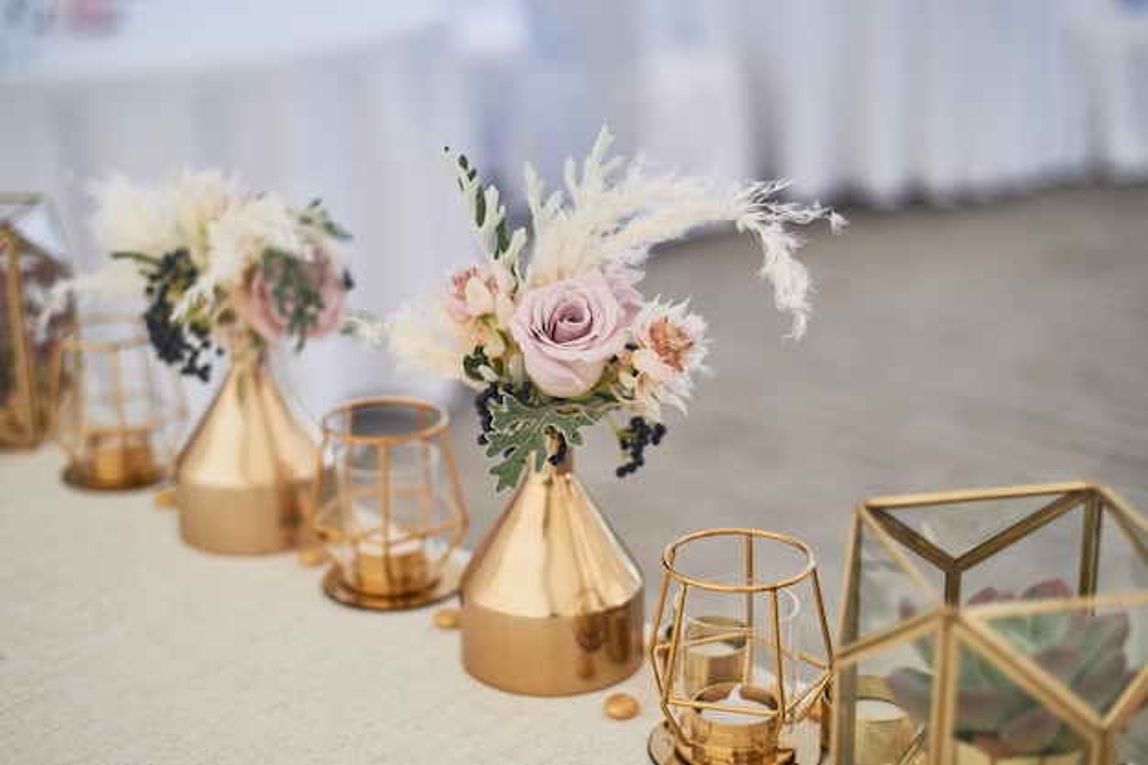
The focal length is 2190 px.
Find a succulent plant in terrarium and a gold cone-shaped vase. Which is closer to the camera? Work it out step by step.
Succulent plant in terrarium: pixel (1004, 698), depth ≈ 100.3 cm
Gold cone-shaped vase: pixel (551, 595), depth ≈ 122.8 cm
Compare the depths: 100.3 < 122.8
Answer: succulent plant in terrarium
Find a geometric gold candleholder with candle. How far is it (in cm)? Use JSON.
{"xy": [389, 505], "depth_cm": 137.1}
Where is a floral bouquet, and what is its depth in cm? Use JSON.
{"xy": [585, 305], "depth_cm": 118.0}
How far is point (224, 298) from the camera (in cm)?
139.8
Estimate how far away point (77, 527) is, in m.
1.484
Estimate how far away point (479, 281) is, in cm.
120.1
